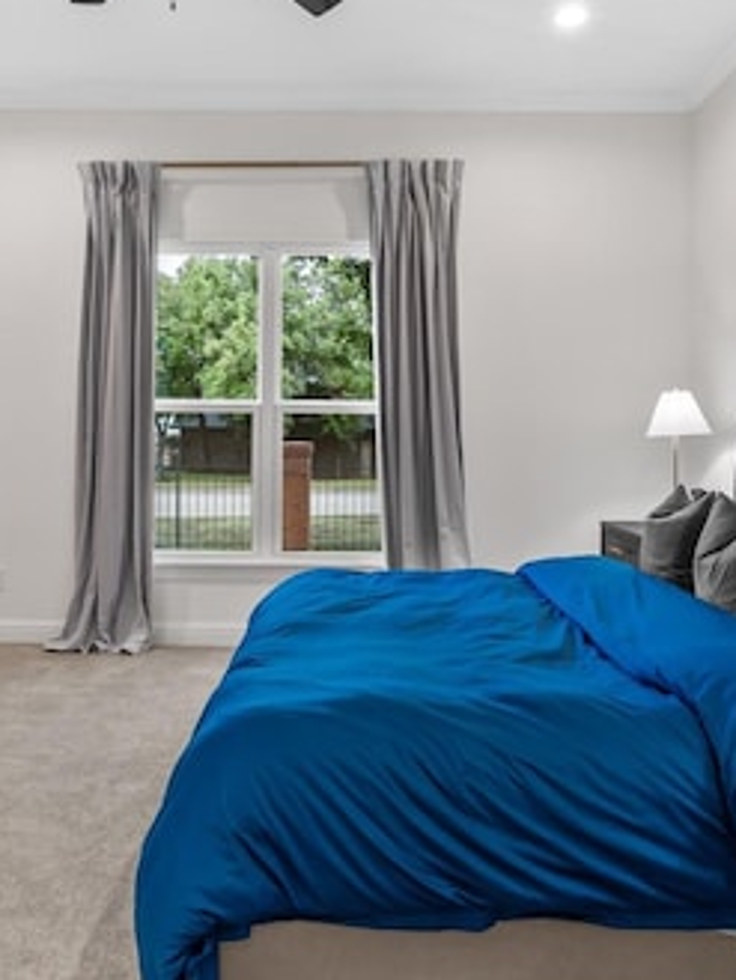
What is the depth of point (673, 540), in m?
2.809
